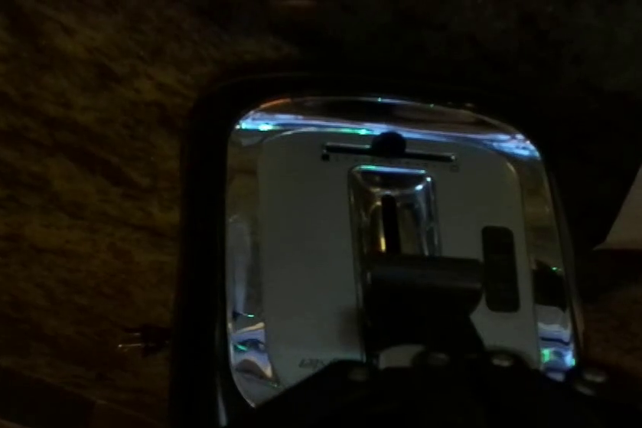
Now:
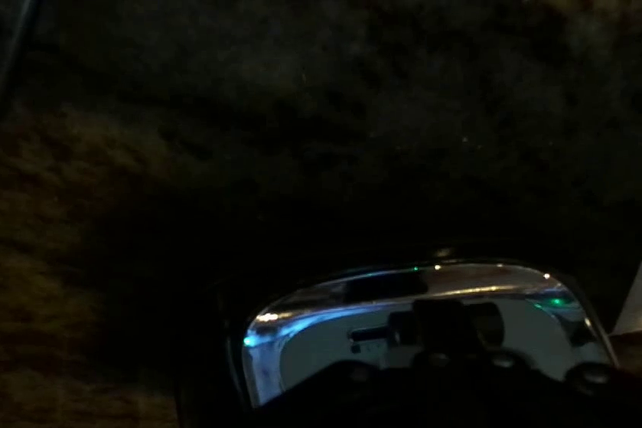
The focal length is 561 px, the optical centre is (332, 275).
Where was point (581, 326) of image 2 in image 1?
[538, 183]
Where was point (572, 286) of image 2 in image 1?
[538, 145]
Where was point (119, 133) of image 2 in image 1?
out of view
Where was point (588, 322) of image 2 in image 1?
[543, 177]
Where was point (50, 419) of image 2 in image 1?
[81, 216]
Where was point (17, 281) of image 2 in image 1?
[60, 64]
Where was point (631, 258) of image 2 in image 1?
[630, 161]
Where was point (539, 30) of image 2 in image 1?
out of view
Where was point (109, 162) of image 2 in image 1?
out of view
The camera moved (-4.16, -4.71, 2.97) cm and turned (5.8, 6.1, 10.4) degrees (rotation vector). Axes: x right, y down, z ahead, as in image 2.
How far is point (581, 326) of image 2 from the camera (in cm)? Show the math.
Same point in image 1: (538, 183)
Lens distortion: small
With the camera's turn undone = (538, 183) rotated by (-5.8, -6.1, -10.4) degrees = (457, 214)
Disparity in x = 457 − 581 = -124 px
Pixels from centre = 457 − 332 = 125 px
Depth = (focal length × move right − pixels from centre × move ahead) ÷ disparity = (561 × (-4.16) − 125 × 2.97) ÷ (-124) = (-2333.76 − 371.25) ÷ (-124) = -2705.01 ÷ (-124) = 21.8 cm
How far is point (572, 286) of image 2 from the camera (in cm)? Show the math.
Same point in image 1: (538, 145)
Lens distortion: small
With the camera's turn undone = (538, 145) rotated by (-5.8, -6.1, -10.4) degrees = (449, 179)
Disparity in x = 449 − 572 = -123 px
Pixels from centre = 449 − 332 = 117 px
Depth = (focal length × move right − pixels from centre × move ahead) ÷ disparity = (561 × (-4.16) − 117 × 2.97) ÷ (-123) = (-2333.76 − 347.49) ÷ (-123) = -2681.25 ÷ (-123) = 21.8 cm
